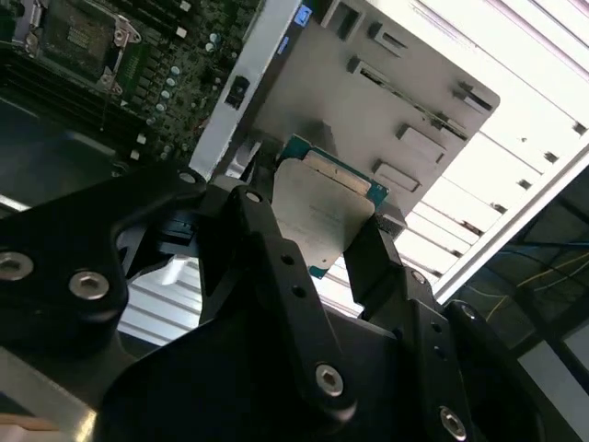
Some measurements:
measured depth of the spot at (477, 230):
48 cm
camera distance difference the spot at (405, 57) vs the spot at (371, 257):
22 cm
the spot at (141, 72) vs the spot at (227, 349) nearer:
the spot at (227, 349)
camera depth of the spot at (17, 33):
33 cm
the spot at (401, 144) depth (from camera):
40 cm
